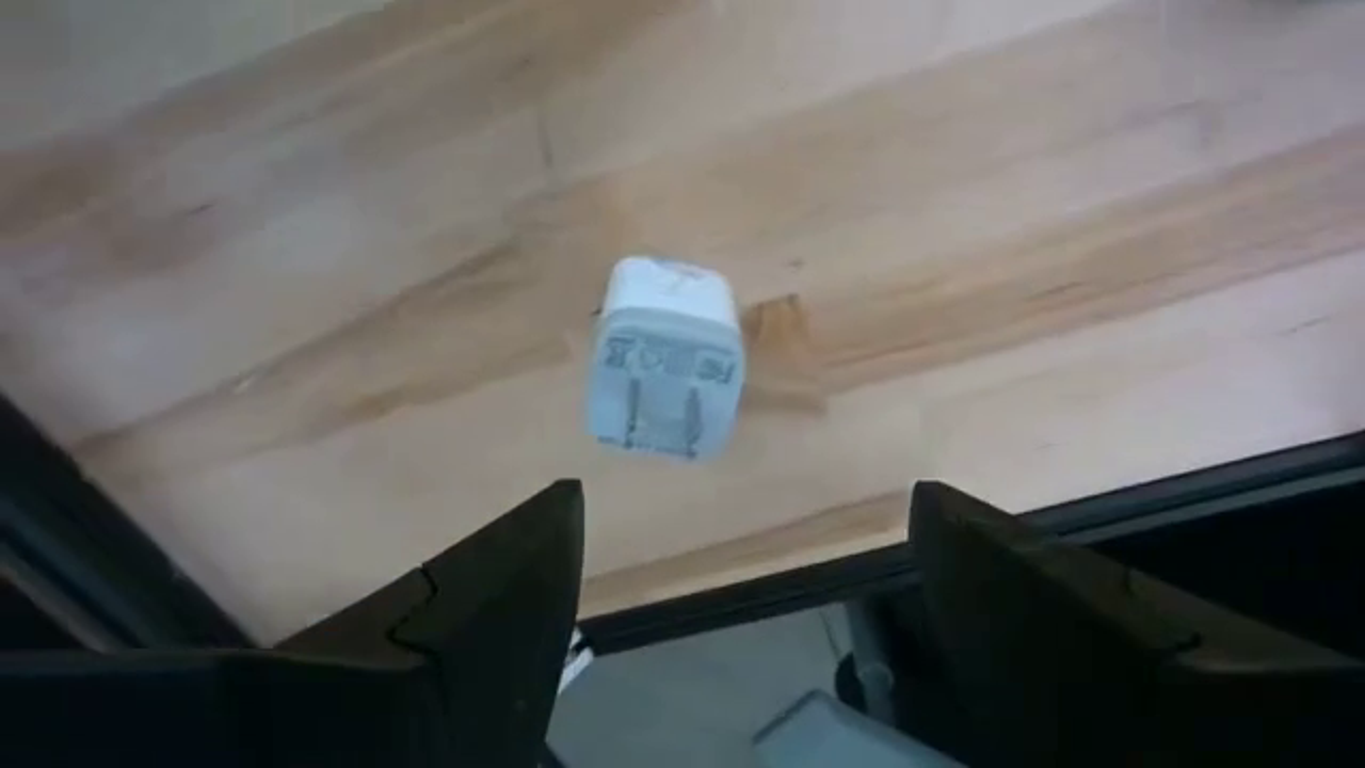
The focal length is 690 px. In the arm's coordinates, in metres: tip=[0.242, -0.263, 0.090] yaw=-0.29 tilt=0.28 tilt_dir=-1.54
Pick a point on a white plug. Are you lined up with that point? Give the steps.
White plug: pixel (666, 382)
Where the gripper would land: (718, 362)
Error right in the picture ≈ -0.011 m
Error up in the picture ≈ -0.003 m
Picture right, in the arm's axes = (cos(yaw), sin(yaw)) = (cos(-0.29), sin(-0.29)) = (0.958, -0.286)
Picture up, in the arm's axes = (-sin(yaw), cos(yaw)) = (0.286, 0.958)
Move = error right × picture right + error up × picture up = -0.011 × (0.958, -0.286) + (-0.003) × (0.286, 0.958) = (-0.011, 0.000) m
Target = tip + move = (0.242, -0.263) + (-0.011, 0.000) = (0.231, -0.263) m
Distance to move = √((-0.011)² + 0.000²) = 0.011 m
Lined up (within 0.02 m)? 0.011 < 0.02, so yes
